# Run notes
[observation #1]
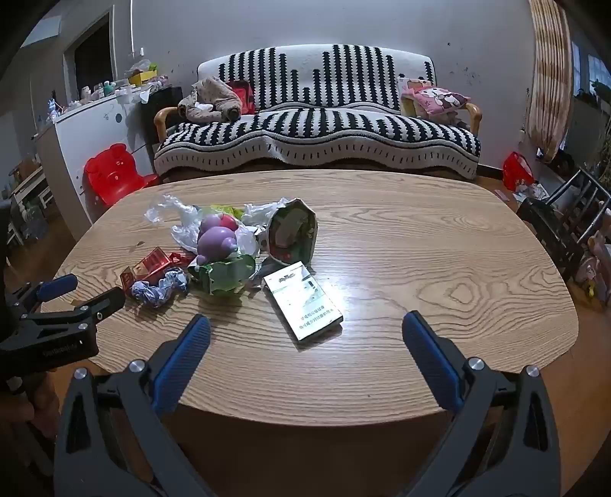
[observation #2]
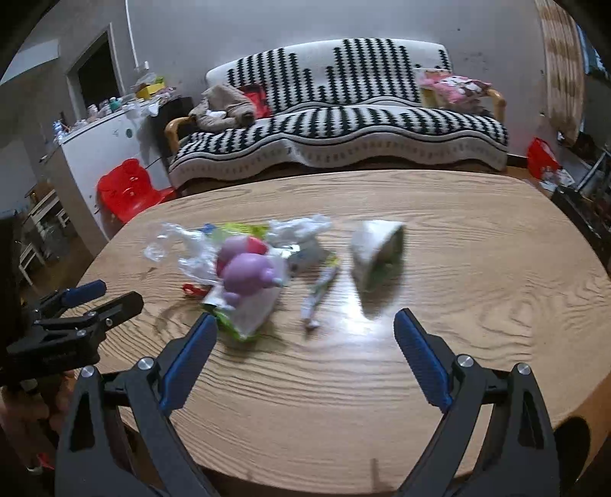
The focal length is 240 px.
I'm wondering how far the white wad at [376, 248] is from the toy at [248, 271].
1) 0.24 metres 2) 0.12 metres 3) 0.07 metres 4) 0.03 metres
2
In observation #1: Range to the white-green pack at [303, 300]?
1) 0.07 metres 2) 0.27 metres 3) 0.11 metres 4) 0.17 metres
2
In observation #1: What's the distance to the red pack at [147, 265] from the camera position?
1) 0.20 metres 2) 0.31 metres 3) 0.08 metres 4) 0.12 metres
2
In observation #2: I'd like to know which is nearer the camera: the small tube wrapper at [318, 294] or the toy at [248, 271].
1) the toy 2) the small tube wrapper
1
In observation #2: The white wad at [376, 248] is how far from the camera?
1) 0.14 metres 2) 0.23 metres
2
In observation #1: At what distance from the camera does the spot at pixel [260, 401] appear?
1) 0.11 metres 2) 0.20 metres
2
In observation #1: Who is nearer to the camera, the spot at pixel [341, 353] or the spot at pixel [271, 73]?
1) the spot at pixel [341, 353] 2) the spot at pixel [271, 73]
1
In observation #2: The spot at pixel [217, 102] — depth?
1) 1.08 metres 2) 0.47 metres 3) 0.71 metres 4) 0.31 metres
1
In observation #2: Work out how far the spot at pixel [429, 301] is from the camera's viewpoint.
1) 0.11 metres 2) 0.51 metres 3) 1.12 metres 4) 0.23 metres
4
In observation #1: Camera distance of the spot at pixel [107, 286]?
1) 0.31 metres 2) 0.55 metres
1
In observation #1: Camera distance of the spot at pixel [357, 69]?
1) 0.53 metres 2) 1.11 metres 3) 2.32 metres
2
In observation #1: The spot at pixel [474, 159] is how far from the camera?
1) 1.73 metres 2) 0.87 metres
2
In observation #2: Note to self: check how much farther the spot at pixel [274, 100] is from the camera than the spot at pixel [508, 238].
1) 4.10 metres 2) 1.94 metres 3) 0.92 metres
3
